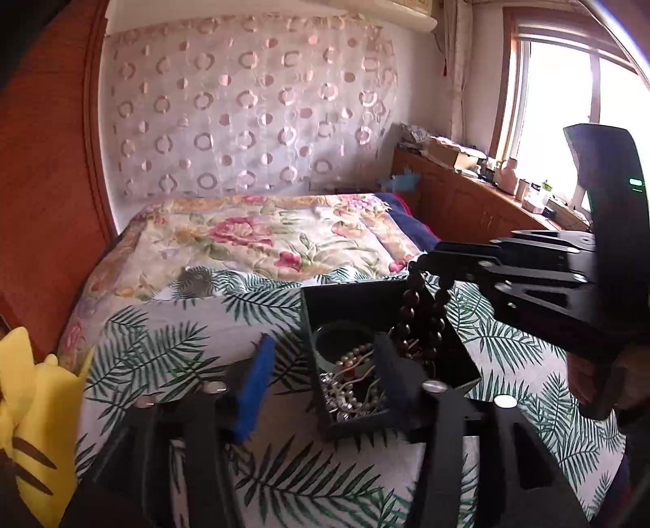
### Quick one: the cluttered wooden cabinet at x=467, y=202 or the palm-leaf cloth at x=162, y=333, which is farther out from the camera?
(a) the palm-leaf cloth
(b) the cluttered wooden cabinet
b

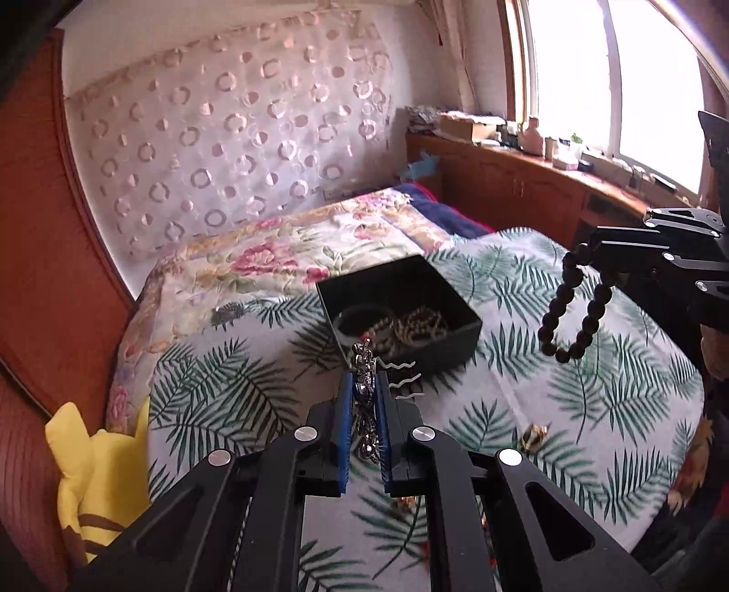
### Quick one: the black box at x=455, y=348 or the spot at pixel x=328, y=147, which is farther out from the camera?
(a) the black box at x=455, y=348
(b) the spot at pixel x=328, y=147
b

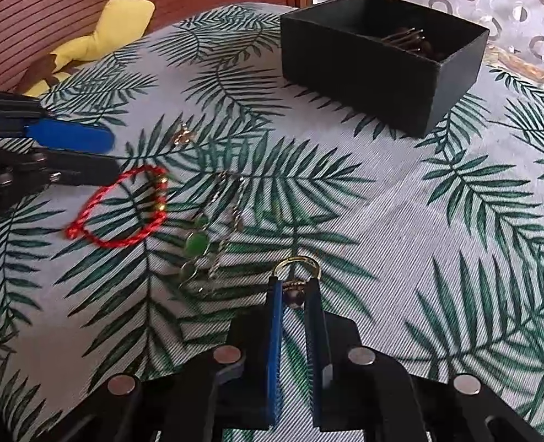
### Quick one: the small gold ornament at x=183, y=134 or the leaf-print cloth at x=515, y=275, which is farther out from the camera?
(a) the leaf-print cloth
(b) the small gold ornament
b

